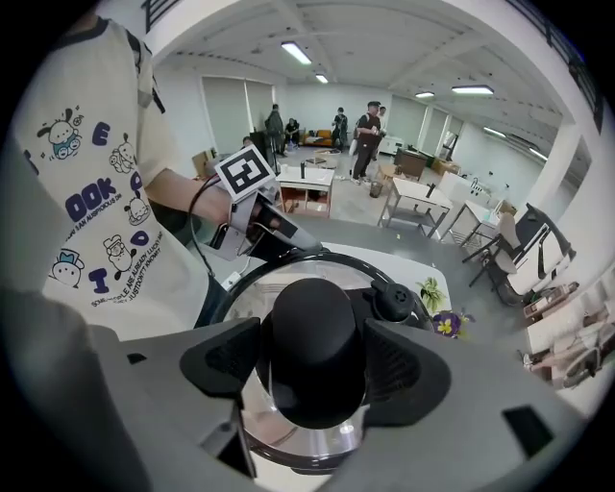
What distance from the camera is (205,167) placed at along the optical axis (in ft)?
6.906

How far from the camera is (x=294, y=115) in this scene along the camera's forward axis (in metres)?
4.532

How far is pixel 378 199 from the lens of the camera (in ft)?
8.759

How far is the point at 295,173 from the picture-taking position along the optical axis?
1.608m

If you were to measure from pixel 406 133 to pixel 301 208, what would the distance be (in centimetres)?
629.3

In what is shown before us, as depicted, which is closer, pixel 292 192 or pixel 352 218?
pixel 292 192

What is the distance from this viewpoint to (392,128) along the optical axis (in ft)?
14.550

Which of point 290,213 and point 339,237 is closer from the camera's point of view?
point 339,237

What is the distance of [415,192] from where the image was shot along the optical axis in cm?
140.5

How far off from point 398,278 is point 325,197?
5.562 feet

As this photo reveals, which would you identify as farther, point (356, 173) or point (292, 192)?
point (356, 173)

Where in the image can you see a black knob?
[312, 336]

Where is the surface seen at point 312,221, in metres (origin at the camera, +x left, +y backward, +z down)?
(-0.005, -1.787, -0.334)

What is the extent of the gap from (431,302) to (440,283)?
16.4cm

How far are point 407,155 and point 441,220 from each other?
2961 mm

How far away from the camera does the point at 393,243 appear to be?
154.1 cm

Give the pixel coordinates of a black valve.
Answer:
(392, 302)

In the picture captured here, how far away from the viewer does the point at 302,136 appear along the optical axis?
16.451ft

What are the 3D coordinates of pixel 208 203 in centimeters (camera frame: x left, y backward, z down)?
(16.9, -20.0, -7.3)
